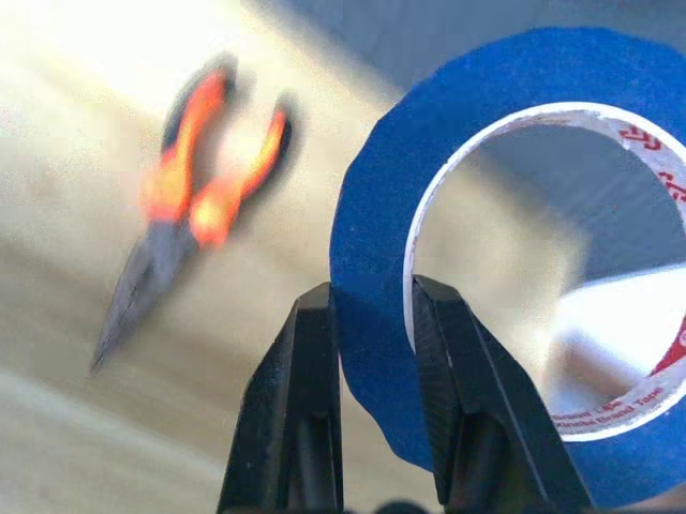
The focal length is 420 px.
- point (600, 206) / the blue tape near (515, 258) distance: 6.5cm
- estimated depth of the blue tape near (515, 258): 28.8cm
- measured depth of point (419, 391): 9.7cm
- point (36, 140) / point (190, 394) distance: 13.5cm
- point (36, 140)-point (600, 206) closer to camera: point (36, 140)
